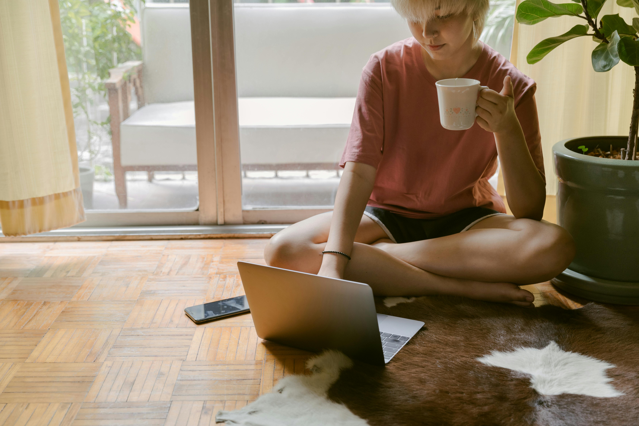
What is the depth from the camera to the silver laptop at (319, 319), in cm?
112.7
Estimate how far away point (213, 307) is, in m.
1.438
